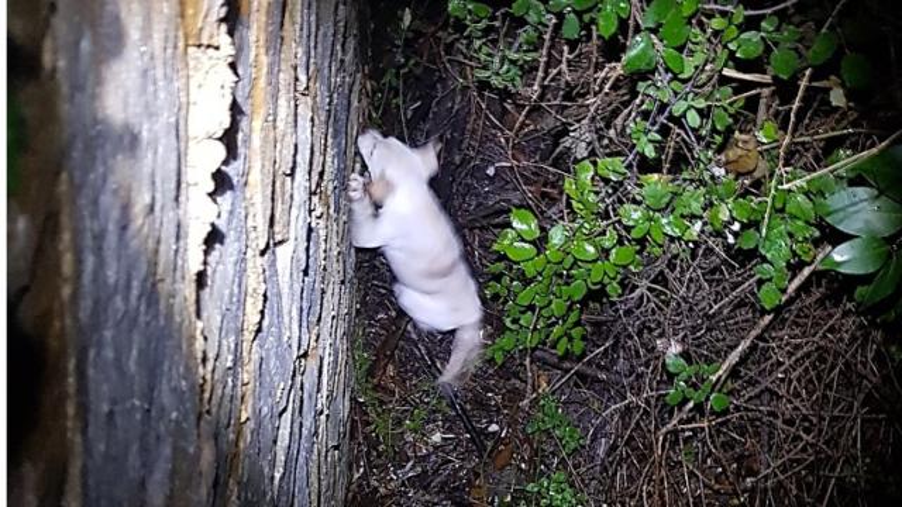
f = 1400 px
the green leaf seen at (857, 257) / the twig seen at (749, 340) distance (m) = 0.26
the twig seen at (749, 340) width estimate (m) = 0.01
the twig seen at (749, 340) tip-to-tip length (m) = 0.33
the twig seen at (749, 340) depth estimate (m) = 1.75
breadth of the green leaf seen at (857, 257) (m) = 0.04
